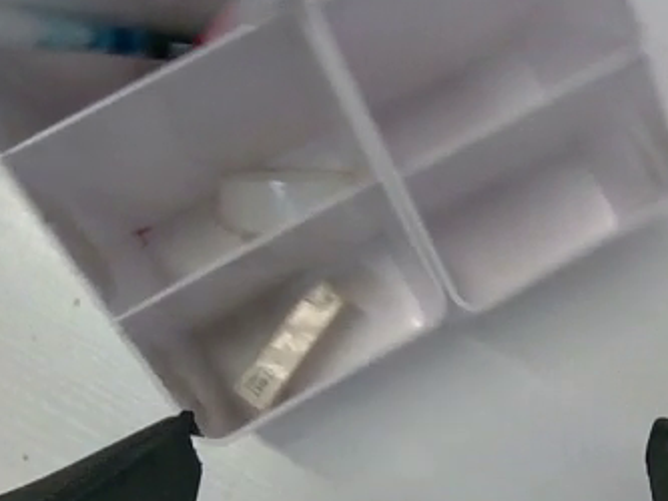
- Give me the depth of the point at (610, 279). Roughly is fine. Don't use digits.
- three hundred twenty-seven millimetres
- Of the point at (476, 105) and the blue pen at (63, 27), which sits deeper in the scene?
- the point at (476, 105)
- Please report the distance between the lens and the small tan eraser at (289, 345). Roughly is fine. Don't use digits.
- three hundred one millimetres
